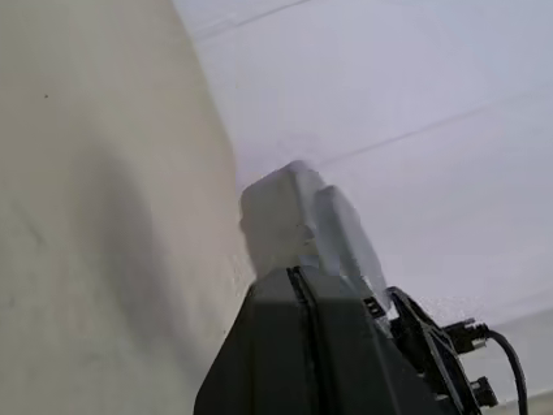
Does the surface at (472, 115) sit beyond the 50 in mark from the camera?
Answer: No
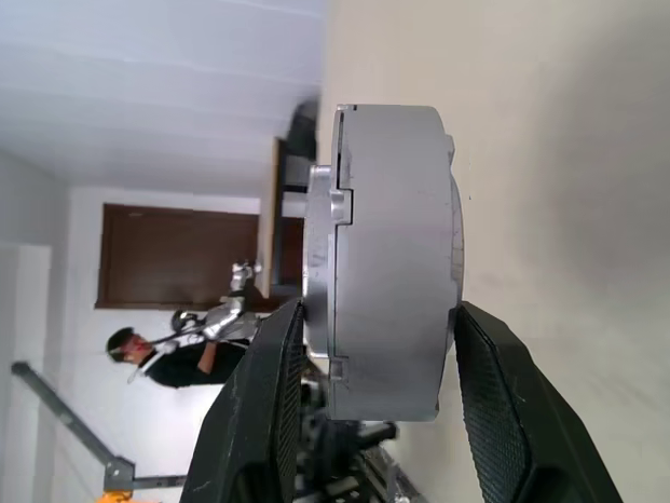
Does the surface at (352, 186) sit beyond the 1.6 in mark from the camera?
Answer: Yes
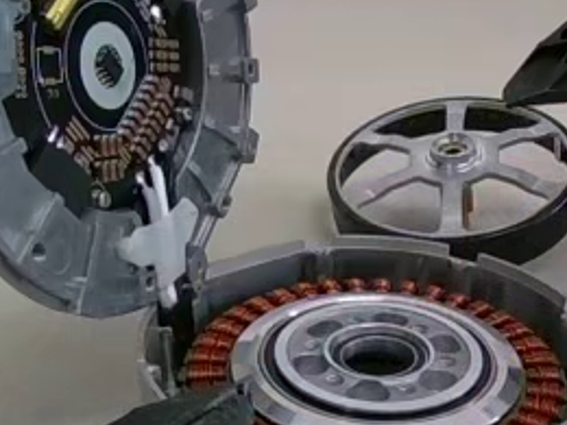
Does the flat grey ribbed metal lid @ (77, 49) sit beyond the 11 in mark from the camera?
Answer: No
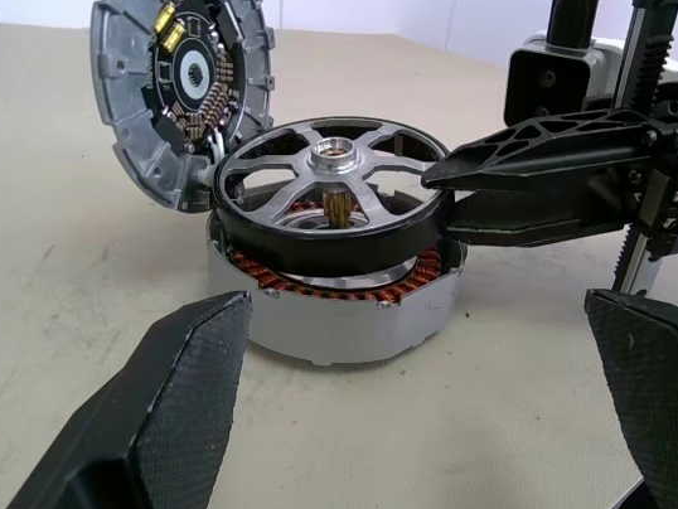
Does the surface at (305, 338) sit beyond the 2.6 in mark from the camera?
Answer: Yes
